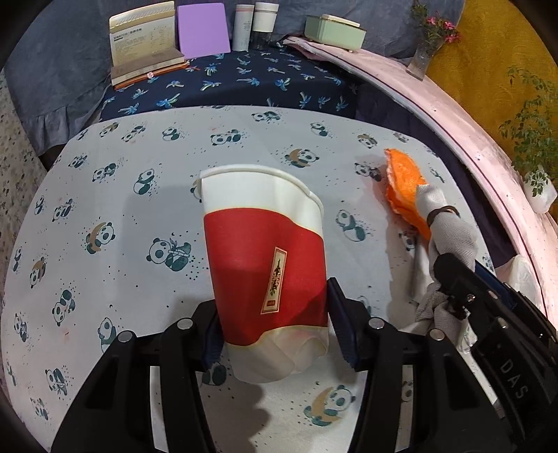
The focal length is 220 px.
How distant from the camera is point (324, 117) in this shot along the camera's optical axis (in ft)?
0.912

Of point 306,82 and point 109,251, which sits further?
point 306,82

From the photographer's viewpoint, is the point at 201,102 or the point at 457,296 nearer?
the point at 457,296

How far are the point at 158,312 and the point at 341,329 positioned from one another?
11.8 cm

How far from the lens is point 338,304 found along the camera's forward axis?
0.094 m

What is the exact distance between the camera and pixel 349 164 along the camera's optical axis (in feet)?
0.747

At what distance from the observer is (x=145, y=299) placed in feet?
0.410

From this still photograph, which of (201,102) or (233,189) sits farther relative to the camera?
(201,102)

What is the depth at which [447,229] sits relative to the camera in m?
0.105

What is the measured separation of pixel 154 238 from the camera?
0.494 feet

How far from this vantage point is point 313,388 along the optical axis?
0.364 ft

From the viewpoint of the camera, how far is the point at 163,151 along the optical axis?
0.203m

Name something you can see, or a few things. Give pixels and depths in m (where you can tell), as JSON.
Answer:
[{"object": "flower vase", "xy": [423, 52]}, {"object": "pink curved ledge", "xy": [453, 125]}, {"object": "book", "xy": [143, 38]}, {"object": "purple board", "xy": [202, 29]}, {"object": "crumpled red-and-white paper cup", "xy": [264, 258], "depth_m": 0.080}, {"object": "panda-print table", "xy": [115, 194], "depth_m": 0.166}]

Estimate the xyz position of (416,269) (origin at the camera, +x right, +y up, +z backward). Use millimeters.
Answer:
(126, -40, -166)

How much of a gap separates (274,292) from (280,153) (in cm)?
17.2

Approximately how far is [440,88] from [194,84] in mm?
1129

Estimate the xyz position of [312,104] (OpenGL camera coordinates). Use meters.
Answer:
(0.091, 0.341, -0.525)

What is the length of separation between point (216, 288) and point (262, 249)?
0.023 m
